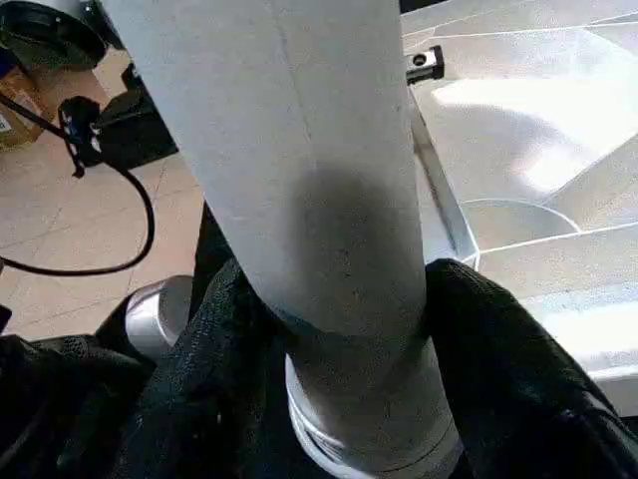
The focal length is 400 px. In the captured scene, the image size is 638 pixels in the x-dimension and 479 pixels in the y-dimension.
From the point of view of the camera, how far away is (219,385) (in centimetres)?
6.6

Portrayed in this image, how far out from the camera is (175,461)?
2.27 inches

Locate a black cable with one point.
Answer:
[151, 222]
